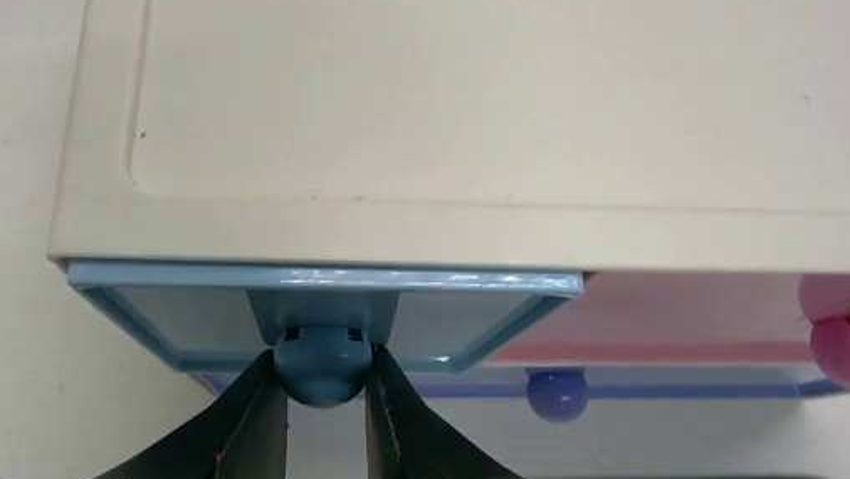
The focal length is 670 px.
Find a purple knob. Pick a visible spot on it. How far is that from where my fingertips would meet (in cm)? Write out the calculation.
Where the fingertips would meet: pixel (327, 364), depth ≈ 14.9 cm
Purple knob: pixel (555, 395), depth ≈ 23.2 cm
Forward = object depth - fingertip depth = 23.2 - 14.9 = 8.3 cm
Right of the fingertips ≈ 7.7 cm
Down from the fingertips ≈ 2.2 cm
Total distance = √(forward² + right² + down²) = √(8.3² + 7.7² + 2.2²) = 11.5 cm
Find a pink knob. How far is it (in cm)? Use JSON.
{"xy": [849, 342], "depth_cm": 14.0}
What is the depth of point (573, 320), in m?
0.132
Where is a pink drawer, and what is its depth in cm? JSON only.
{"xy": [701, 316], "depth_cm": 12.9}
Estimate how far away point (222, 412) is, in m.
0.104
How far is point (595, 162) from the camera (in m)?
0.101
